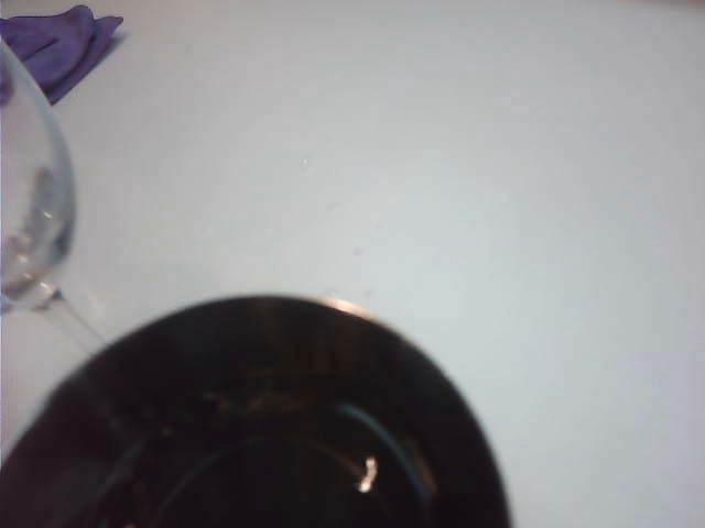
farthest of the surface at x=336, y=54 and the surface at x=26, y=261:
The surface at x=336, y=54
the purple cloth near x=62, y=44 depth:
470 millimetres
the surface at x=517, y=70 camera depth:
359 millimetres
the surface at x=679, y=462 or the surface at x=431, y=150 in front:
The surface at x=679, y=462
